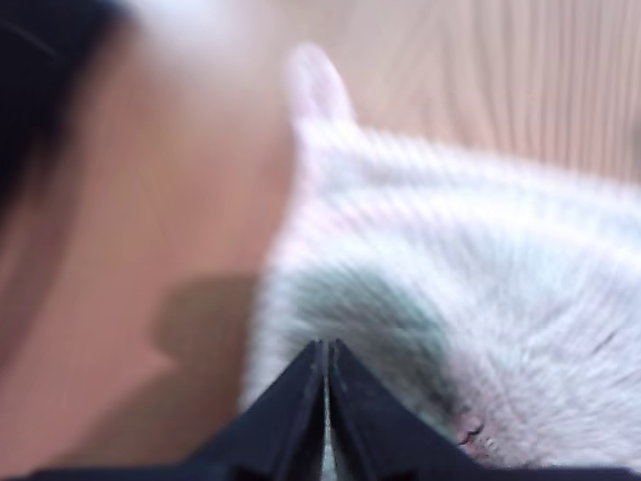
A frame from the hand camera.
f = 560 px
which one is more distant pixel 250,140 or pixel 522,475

pixel 250,140

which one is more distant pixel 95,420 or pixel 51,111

pixel 51,111

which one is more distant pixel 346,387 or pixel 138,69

pixel 138,69

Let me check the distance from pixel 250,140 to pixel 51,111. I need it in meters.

0.093

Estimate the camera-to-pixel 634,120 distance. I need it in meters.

0.196

